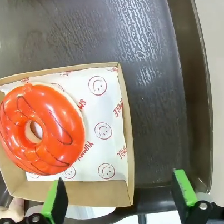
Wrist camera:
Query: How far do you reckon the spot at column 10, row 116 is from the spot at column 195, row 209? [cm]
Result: 15.7
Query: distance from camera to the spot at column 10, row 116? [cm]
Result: 16.1
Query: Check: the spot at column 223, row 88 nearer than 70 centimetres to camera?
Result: yes
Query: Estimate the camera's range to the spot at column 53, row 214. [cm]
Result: 10.0
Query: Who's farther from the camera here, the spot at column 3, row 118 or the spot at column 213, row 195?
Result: spot at column 213, row 195
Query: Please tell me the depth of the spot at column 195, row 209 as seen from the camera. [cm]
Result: 9.0
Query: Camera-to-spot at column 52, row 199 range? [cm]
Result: 11.0
